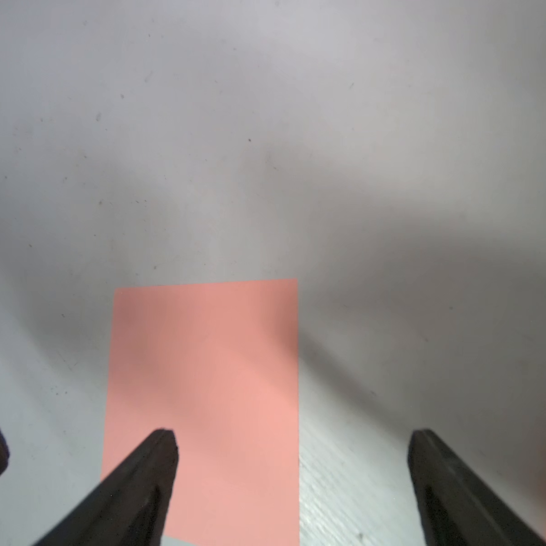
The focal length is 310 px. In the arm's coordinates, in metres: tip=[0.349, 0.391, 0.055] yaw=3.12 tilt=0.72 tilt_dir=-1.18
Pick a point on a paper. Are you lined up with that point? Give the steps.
Paper: pixel (212, 387)
Spot straight below the gripper: (324, 412)
Error right in the image: about -0.057 m
Error up in the image: about 0.007 m
Image right, in the arm's axes = (cos(yaw), sin(yaw)) = (cos(3.12), sin(3.12)) = (-1.000, 0.022)
Image up, in the arm's axes = (-sin(yaw), cos(yaw)) = (-0.022, -1.000)
Move = error right * image right + error up * image up = -0.057 * (-1.000, 0.022) + 0.007 * (-0.022, -1.000) = (0.057, -0.008) m
Goal = tip + move = (0.349, 0.391) + (0.057, -0.008) = (0.406, 0.383) m
Distance to move = sqrt(0.057^2 + (-0.008)^2) = 0.058 m
Lined up (within 0.02 m)? 0.058 >= 0.02, so no
